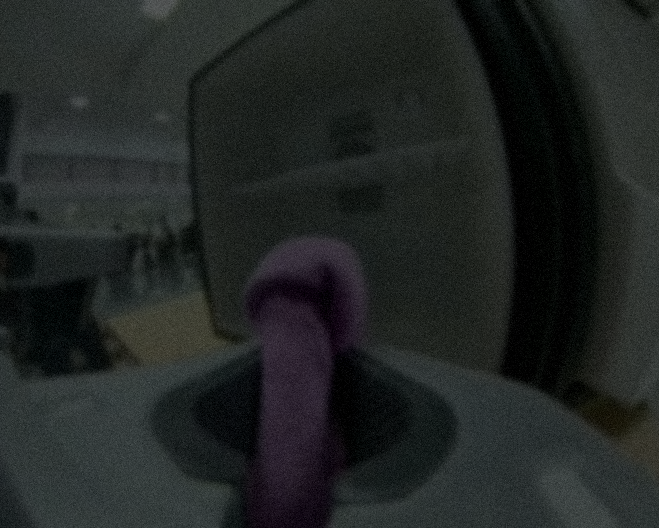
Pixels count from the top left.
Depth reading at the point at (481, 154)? Approx. 0.161 m
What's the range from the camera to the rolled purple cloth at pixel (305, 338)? Approx. 0.078 m
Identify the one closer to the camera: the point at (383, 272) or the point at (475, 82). The point at (475, 82)
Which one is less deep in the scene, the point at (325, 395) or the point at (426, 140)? The point at (325, 395)
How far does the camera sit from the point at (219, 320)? Approx. 0.331 m
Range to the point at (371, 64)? Approx. 0.263 m
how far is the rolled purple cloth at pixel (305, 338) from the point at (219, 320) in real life Approx. 0.312 m
